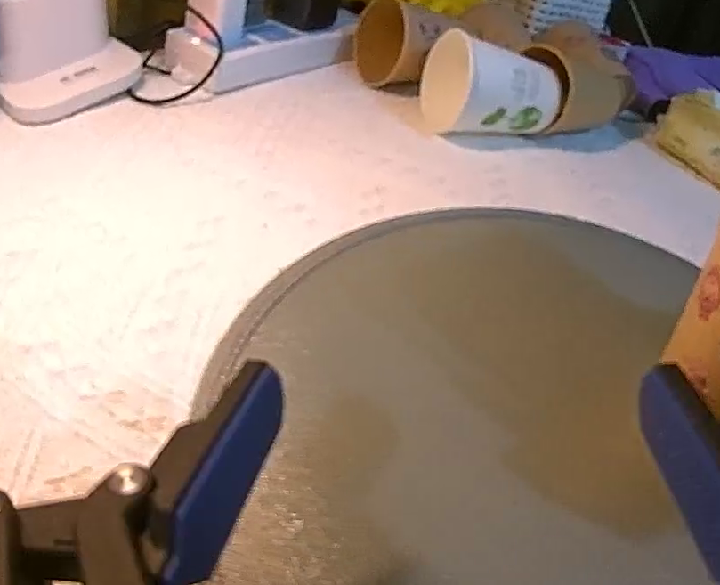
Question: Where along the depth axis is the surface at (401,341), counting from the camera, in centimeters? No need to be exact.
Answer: 21 cm

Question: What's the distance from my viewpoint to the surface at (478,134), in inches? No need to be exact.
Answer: 15 in

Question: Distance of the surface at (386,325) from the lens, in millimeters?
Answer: 220 mm

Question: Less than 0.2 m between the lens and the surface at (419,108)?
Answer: no

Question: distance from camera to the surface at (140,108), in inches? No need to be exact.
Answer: 13 in

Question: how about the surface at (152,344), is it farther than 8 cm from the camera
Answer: yes

